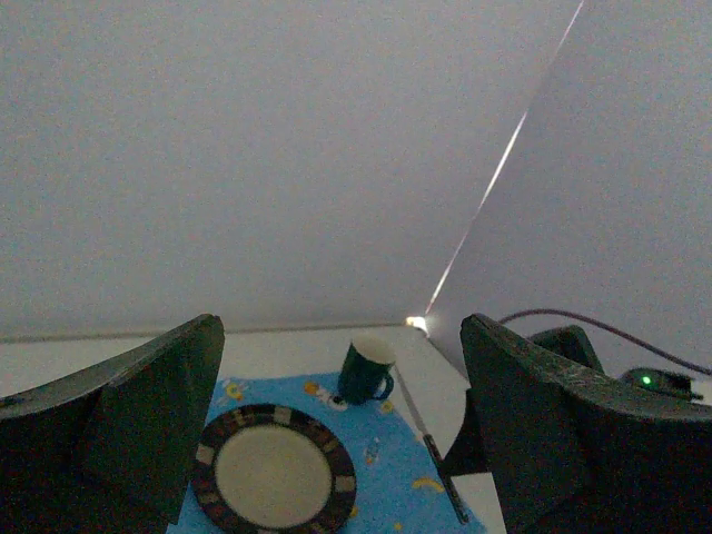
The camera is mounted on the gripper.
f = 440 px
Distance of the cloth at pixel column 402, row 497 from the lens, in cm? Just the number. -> 62.9
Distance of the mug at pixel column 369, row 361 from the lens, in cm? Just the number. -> 72.0
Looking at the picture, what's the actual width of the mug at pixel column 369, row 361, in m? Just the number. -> 0.082
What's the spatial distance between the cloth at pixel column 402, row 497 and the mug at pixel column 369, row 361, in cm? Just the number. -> 20.8
